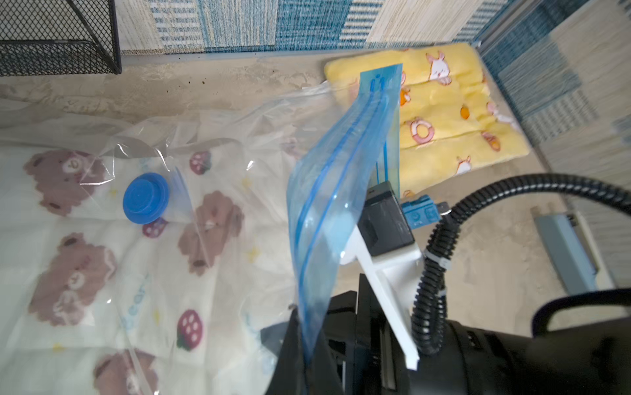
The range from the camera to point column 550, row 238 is 40.8 cm.
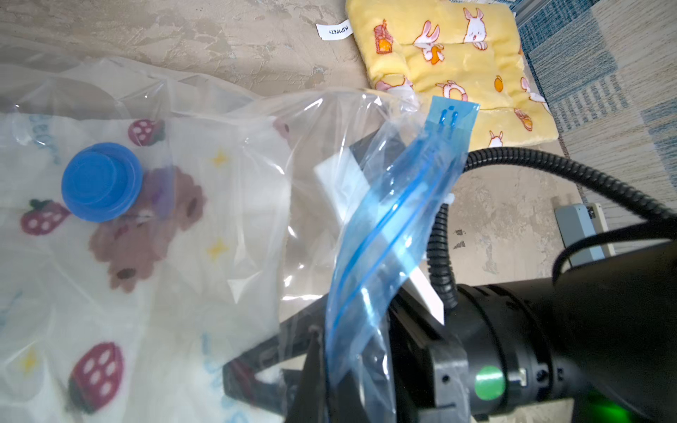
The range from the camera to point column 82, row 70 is 22.5 cm.
